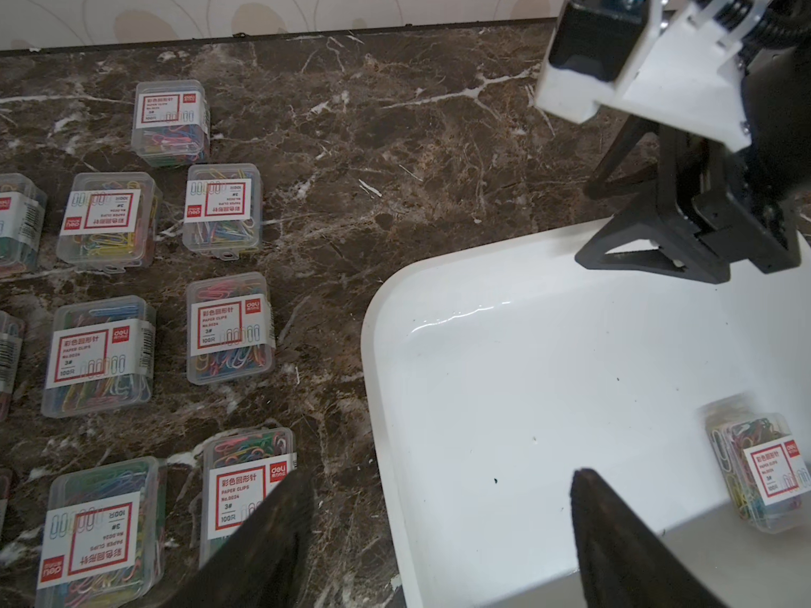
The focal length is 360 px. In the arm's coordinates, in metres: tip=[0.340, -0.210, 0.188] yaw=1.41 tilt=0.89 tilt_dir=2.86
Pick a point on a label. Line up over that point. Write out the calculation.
Label: pixel (90, 531)
Where the gripper would land: (405, 469)
Gap right in the picture ≈ -0.177 m
Gap up in the picture ≈ -0.028 m
Picture right, in the arm's axes = (cos(yaw), sin(yaw)) = (cos(1.41), sin(1.41)) = (0.160, 0.987)
Picture up, in the arm's axes = (-sin(yaw), cos(yaw)) = (-0.987, 0.160)
Move = gap right * picture right + gap up * picture up = -0.177 * (0.160, 0.987) + (-0.028) * (-0.987, 0.160) = (-0.001, -0.179) m
Target = tip + move = (0.340, -0.210) + (-0.001, -0.179) = (0.339, -0.389) m
Distance to move = sqrt((-0.001)^2 + (-0.179)^2) = 0.179 m
Lined up before the move (within 0.02 m)? 0.179 >= 0.02, so no
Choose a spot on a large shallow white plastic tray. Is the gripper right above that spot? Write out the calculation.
Large shallow white plastic tray: pixel (541, 367)
Where the gripper would land: (405, 469)
Gap right in the picture ≈ 0.106 m
Gap up in the picture ≈ 0.068 m
Picture right, in the arm's axes = (cos(yaw), sin(yaw)) = (cos(1.41), sin(1.41)) = (0.160, 0.987)
Picture up, in the arm's axes = (-sin(yaw), cos(yaw)) = (-0.987, 0.160)
Move = gap right * picture right + gap up * picture up = 0.106 * (0.160, 0.987) + 0.068 * (-0.987, 0.160) = (-0.050, 0.116) m
Target = tip + move = (0.340, -0.210) + (-0.050, 0.116) = (0.290, -0.094) m
Distance to move = sqrt((-0.050)^2 + 0.116^2) = 0.126 m
Lined up (within 0.02 m)? 0.126 >= 0.02, so no
